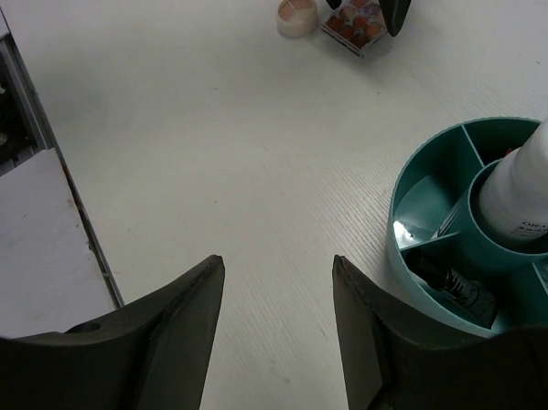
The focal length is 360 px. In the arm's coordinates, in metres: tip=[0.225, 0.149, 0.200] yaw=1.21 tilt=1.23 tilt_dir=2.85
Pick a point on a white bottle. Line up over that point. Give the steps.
White bottle: pixel (536, 183)
Spot straight below the gripper: (322, 311)
Error right in the picture ~ 0.114 m
Error up in the picture ~ 0.038 m
Picture right, in the arm's axes = (cos(yaw), sin(yaw)) = (cos(1.21), sin(1.21)) = (0.353, 0.936)
Picture up, in the arm's axes = (-sin(yaw), cos(yaw)) = (-0.936, 0.353)
Move = error right * picture right + error up * picture up = 0.114 * (0.353, 0.936) + 0.038 * (-0.936, 0.353) = (0.005, 0.120) m
Goal = tip + move = (0.225, 0.149) + (0.005, 0.120) = (0.230, 0.269) m
Distance to move = sqrt(0.005**2 + 0.120**2) = 0.120 m
Lined up before the move (within 0.02 m)? 0.120 >= 0.02, so no
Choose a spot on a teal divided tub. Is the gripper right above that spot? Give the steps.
Teal divided tub: pixel (412, 256)
Spot straight below the gripper: (322, 311)
Error right in the picture ~ 0.069 m
Error up in the picture ~ 0.027 m
Picture right, in the arm's axes = (cos(yaw), sin(yaw)) = (cos(1.21), sin(1.21)) = (0.353, 0.936)
Picture up, in the arm's axes = (-sin(yaw), cos(yaw)) = (-0.936, 0.353)
Move = error right * picture right + error up * picture up = 0.069 * (0.353, 0.936) + 0.027 * (-0.936, 0.353) = (-0.001, 0.074) m
Goal = tip + move = (0.225, 0.149) + (-0.001, 0.074) = (0.224, 0.223) m
Distance to move = sqrt((-0.001)**2 + 0.074**2) = 0.074 m
Lined up (within 0.02 m)? 0.074 >= 0.02, so no
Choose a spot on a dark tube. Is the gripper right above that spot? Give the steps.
Dark tube: pixel (455, 285)
Spot straight below the gripper: (322, 311)
Error right in the picture ~ 0.096 m
Error up in the picture ~ 0.009 m
Picture right, in the arm's axes = (cos(yaw), sin(yaw)) = (cos(1.21), sin(1.21)) = (0.353, 0.936)
Picture up, in the arm's axes = (-sin(yaw), cos(yaw)) = (-0.936, 0.353)
Move = error right * picture right + error up * picture up = 0.096 * (0.353, 0.936) + 0.009 * (-0.936, 0.353) = (0.025, 0.093) m
Goal = tip + move = (0.225, 0.149) + (0.025, 0.093) = (0.250, 0.242) m
Distance to move = sqrt(0.025**2 + 0.093**2) = 0.096 m
Lined up (within 0.02 m)? 0.096 >= 0.02, so no
